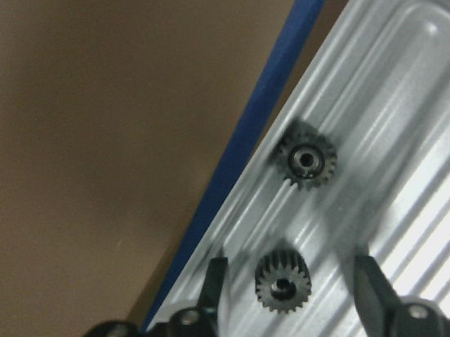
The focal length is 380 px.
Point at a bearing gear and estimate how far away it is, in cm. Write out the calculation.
Pixel: (282, 277)
Edges: (282, 250), (282, 311)
Span in the image = 311 - 250 = 61 px
Actual span ≈ 2.2 cm
Depth = focal length · actual span / span in the image = 380 · 2.2 / 61 = 13.7 cm
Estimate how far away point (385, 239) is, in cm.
15.0
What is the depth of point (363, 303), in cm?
13.2
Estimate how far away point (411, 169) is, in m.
0.14
